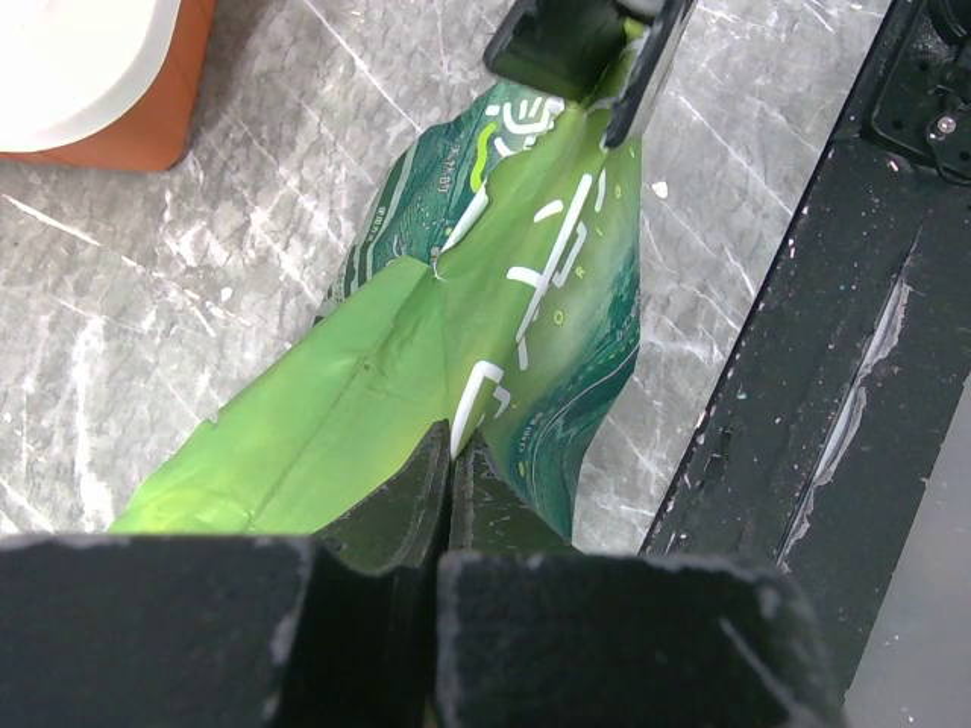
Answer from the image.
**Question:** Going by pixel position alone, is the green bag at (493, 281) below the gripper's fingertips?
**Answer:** No.

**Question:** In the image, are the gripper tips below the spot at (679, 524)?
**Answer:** No.

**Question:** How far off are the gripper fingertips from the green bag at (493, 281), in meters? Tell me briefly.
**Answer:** The Euclidean distance from the gripper fingertips to the green bag at (493, 281) is 0.040m.

